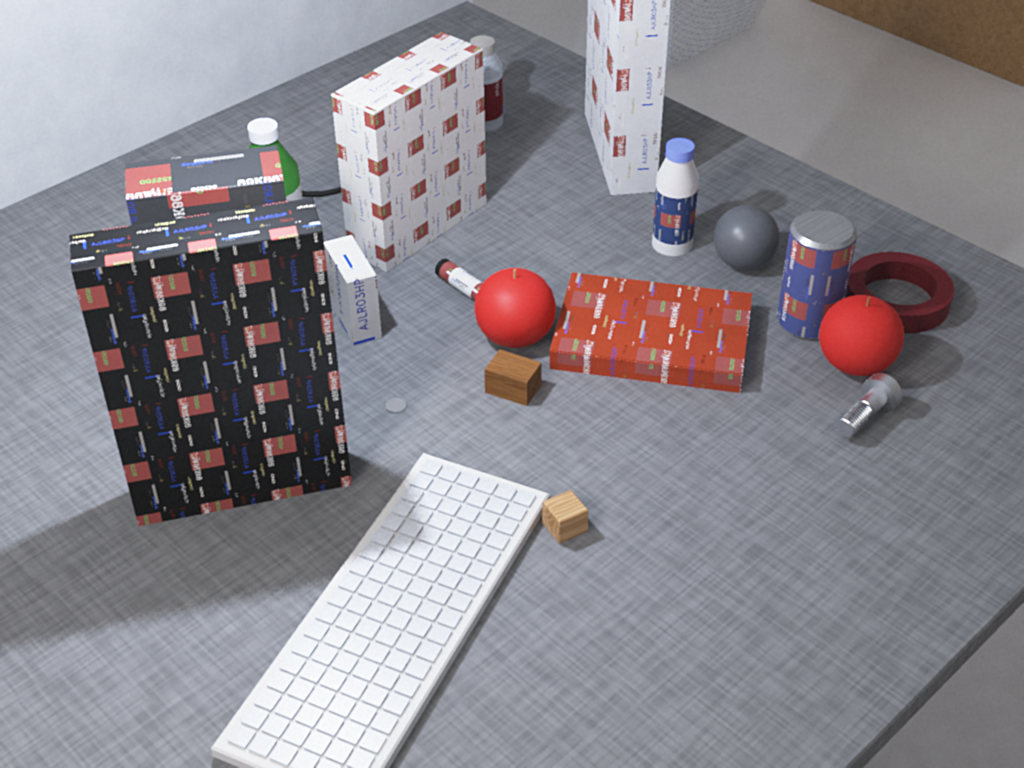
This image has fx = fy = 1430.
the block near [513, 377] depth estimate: 4.6 feet
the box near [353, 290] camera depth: 4.7 feet
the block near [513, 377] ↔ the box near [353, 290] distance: 0.6 feet
